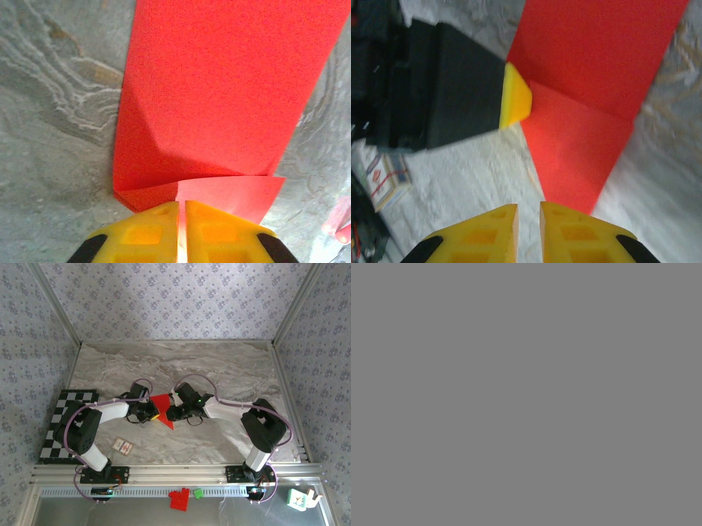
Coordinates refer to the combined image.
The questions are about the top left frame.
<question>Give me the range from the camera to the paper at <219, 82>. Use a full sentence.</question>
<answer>The z-distance from the camera to the paper at <219, 82> is 3.2 inches.</answer>
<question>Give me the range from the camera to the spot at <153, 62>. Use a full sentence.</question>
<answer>The z-distance from the camera to the spot at <153, 62> is 2.5 inches.</answer>
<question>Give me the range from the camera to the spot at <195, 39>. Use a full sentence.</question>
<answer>The z-distance from the camera to the spot at <195, 39> is 2.7 inches.</answer>
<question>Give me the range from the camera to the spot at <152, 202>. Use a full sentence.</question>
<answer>The z-distance from the camera to the spot at <152, 202> is 3.4 inches.</answer>
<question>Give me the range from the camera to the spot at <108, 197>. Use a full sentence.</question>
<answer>The z-distance from the camera to the spot at <108, 197> is 2.9 inches.</answer>
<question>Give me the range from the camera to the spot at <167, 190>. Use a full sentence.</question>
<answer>The z-distance from the camera to the spot at <167, 190> is 3.5 inches.</answer>
